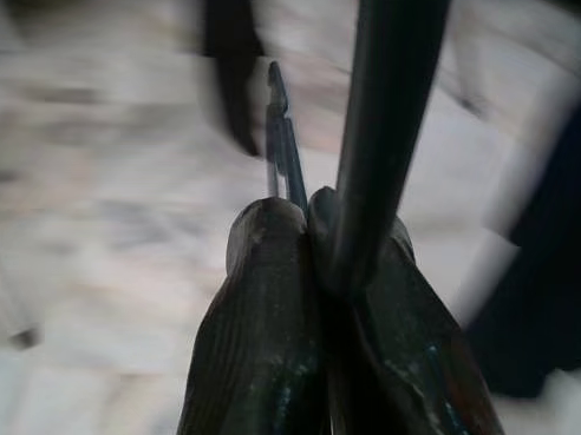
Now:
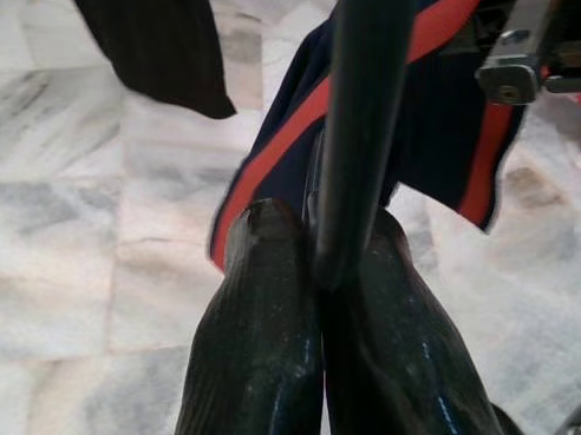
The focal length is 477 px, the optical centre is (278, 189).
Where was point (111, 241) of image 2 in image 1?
[197, 266]
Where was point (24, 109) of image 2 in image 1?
[131, 136]
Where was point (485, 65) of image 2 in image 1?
moved
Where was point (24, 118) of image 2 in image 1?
[130, 144]
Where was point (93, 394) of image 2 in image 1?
[163, 413]
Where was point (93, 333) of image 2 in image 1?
[170, 352]
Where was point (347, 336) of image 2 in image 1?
on the gripper
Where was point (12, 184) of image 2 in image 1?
[112, 202]
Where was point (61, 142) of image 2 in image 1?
[161, 169]
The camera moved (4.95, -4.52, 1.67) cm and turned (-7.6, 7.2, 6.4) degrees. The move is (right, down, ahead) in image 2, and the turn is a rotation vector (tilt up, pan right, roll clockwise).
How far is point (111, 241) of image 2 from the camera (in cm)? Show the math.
In image 1: (197, 266)
Lens distortion: small
Without the rotation = (197, 266) rotated by (7.6, -7.2, -6.4) degrees = (141, 215)
Shift in x = 141 - 111 = 30 px
Pixels from centre = 141 - 278 = -137 px
Depth = (focal length * move right - pixels from centre * move ahead) / shift = (477 * 4.95 - (-137) * 1.67) / 30 = (2361.15 - (-228.79)) / 30 = 2589.94 / 30 = 86.3 cm
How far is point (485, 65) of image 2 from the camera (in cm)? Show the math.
In image 1: it moved, so can't triangulate
Depth ≈ 12.2 cm
